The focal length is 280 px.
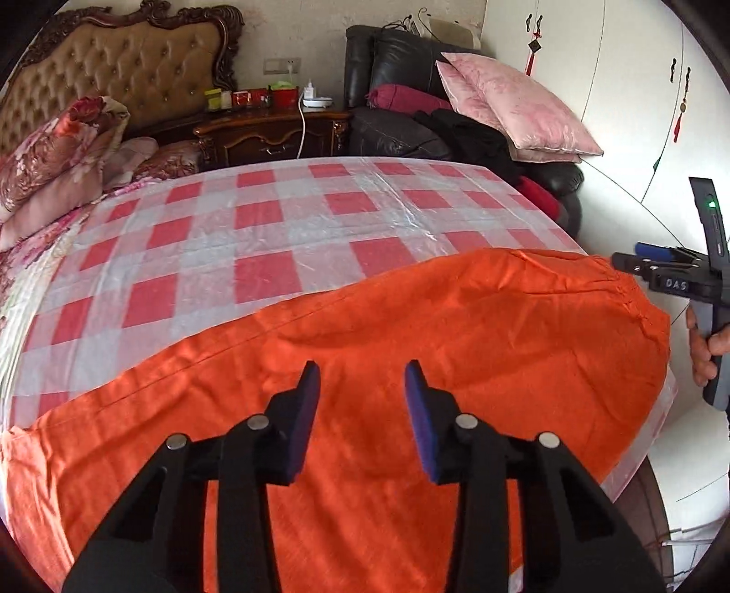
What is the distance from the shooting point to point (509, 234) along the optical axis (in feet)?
1.128

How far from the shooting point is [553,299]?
0.757 feet

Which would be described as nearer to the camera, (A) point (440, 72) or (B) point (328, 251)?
(B) point (328, 251)

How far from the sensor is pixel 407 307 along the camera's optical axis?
20.2cm

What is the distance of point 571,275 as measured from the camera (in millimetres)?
246

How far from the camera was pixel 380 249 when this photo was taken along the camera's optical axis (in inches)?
10.94

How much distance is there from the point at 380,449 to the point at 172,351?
0.150 m

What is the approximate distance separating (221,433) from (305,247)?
188mm

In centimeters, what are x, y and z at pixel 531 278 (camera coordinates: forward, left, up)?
(23.3, -16.0, 2.1)

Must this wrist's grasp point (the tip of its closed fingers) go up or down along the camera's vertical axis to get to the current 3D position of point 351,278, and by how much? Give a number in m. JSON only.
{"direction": "up", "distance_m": 0.053}

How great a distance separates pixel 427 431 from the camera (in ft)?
0.255

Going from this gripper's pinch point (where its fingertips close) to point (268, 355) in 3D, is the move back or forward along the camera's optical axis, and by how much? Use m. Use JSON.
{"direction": "forward", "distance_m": 0.036}

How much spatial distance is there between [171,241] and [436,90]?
1137 millimetres

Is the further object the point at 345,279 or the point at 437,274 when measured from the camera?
the point at 345,279

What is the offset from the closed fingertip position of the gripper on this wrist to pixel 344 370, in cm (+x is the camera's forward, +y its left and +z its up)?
(4.3, 1.2, -0.9)

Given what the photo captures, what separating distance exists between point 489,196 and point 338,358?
0.403 meters

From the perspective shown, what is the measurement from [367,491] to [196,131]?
3.470ft

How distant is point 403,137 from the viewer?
2.158 feet

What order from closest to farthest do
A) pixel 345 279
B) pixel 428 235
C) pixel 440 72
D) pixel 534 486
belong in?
pixel 534 486 < pixel 345 279 < pixel 428 235 < pixel 440 72

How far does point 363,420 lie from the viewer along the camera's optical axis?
0.154m

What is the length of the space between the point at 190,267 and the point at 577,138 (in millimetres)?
1195

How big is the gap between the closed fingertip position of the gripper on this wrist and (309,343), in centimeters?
5.8

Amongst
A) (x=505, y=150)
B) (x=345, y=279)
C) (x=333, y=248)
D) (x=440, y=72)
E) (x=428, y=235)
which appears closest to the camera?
(x=345, y=279)

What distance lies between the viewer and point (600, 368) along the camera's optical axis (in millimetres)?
186

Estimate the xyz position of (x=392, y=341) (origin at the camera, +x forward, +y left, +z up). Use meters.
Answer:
(0.191, -0.020, -0.029)

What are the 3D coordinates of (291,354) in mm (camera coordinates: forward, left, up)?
(170, 45, -34)

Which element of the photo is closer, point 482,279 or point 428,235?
point 482,279
